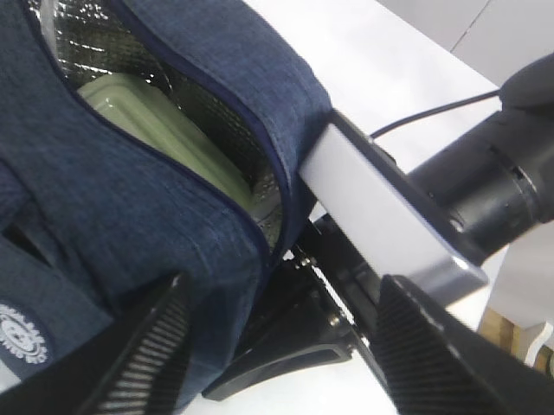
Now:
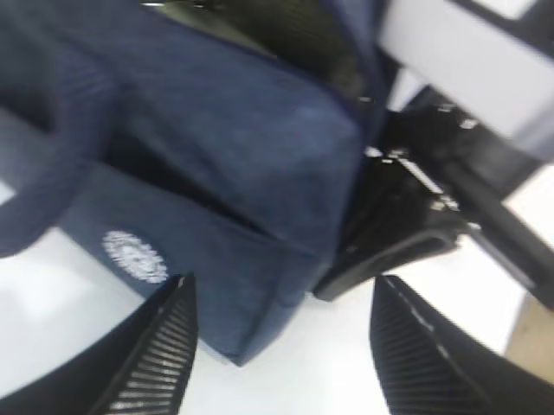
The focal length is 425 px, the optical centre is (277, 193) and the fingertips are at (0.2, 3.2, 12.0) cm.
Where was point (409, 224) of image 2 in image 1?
[307, 334]
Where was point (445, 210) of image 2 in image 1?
[342, 324]
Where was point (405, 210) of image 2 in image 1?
[306, 319]
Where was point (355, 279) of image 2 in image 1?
[249, 381]
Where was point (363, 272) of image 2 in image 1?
[258, 375]
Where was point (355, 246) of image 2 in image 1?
[252, 349]
